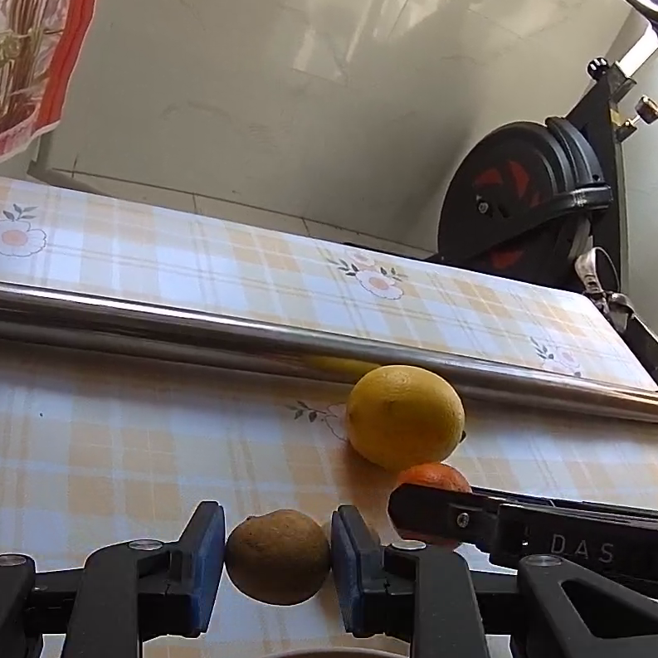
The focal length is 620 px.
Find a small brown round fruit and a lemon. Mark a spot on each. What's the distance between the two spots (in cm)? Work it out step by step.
Small brown round fruit: pixel (278, 557), depth ≈ 12.9 cm
Lemon: pixel (402, 414), depth ≈ 29.5 cm
Offset in the image plane ≈ 6.4 cm
Depth offset = 29.5 - 12.9 = 16.6 cm
Total distance = √(offset in the image plane² + depth offset²) = √(6.4² + 16.6²) = 17.8 cm
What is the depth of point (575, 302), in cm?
61.8
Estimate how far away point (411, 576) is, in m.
0.10
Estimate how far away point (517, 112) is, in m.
1.47
